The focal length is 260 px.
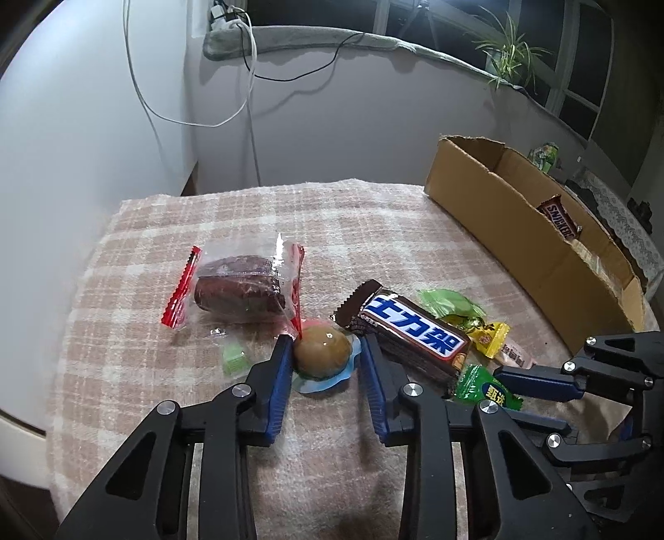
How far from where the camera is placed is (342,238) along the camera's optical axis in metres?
0.185

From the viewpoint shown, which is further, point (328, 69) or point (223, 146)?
point (223, 146)

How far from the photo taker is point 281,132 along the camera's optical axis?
539 millimetres

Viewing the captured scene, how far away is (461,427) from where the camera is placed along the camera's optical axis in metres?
0.062

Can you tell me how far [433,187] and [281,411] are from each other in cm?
23.3

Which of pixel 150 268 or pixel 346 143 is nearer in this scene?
pixel 150 268

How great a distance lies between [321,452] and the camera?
0.308 ft

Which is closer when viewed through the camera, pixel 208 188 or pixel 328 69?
pixel 328 69

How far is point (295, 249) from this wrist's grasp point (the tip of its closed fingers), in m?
0.053

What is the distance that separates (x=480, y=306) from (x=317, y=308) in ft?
0.369

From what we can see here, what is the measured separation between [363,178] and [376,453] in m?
0.690

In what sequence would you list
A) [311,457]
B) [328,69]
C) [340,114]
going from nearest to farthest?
[311,457] < [328,69] < [340,114]

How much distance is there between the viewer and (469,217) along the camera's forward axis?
0.655 ft

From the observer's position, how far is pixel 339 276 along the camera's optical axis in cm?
16.1

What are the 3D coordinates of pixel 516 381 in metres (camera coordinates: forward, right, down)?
(0.104, 0.106, 0.058)

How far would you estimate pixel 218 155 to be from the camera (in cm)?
54.3

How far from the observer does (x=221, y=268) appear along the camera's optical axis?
0.119m

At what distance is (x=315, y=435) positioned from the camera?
99 mm

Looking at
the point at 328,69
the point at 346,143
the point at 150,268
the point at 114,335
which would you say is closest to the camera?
the point at 114,335

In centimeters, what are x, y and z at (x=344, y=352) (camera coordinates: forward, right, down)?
(11.4, 0.8, 3.5)

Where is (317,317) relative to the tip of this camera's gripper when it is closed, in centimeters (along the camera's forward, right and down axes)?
(1.1, -0.5, -1.2)

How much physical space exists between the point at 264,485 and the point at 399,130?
0.726 metres

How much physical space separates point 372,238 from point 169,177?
0.394 metres

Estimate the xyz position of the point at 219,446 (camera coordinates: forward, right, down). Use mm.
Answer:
(53, -29, 46)

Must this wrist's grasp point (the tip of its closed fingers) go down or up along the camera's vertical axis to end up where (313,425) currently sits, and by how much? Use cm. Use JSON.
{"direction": "down", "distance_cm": 3.3}

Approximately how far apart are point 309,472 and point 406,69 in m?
0.719

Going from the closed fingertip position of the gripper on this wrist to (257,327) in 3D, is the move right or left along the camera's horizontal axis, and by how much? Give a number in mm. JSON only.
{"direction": "left", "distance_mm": 37}
